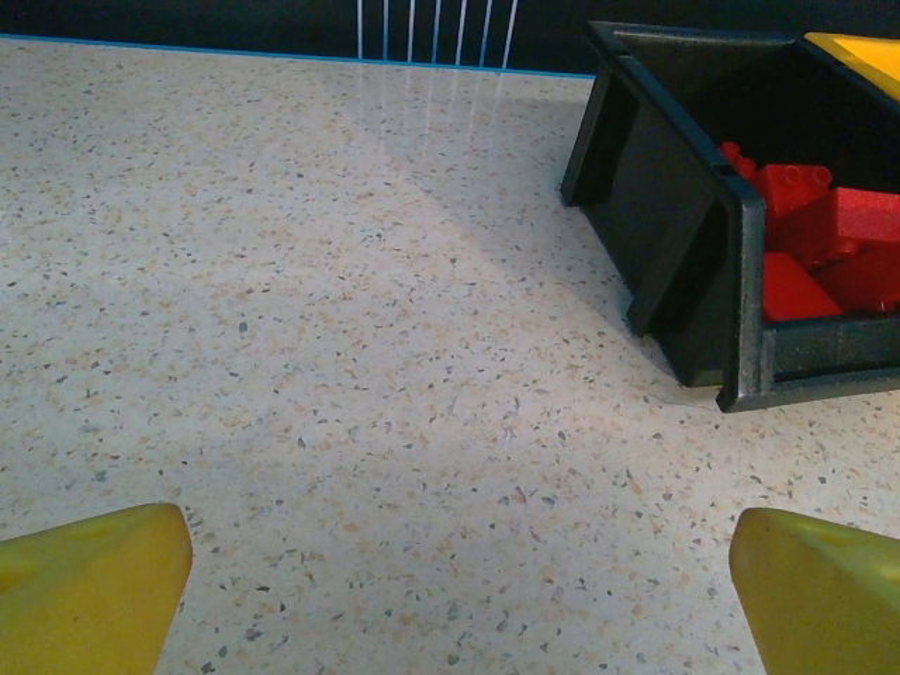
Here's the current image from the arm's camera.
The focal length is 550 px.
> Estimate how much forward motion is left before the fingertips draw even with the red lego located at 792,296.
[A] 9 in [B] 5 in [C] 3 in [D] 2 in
B
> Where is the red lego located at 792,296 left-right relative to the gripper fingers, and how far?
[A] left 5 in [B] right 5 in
B
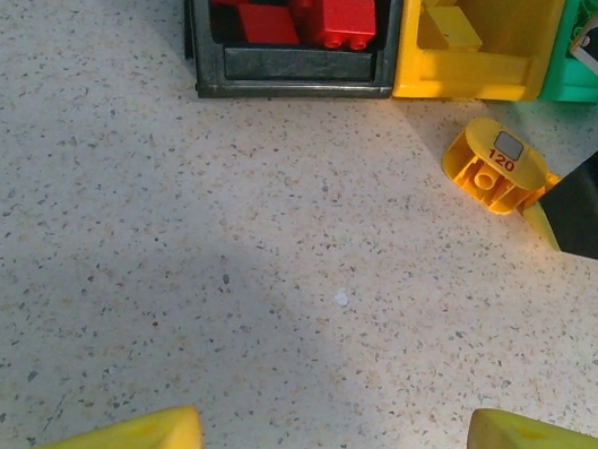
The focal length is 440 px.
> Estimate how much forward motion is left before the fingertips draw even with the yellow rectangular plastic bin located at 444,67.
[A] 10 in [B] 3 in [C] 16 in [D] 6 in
A
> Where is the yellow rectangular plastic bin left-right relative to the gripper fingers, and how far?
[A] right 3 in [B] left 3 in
A
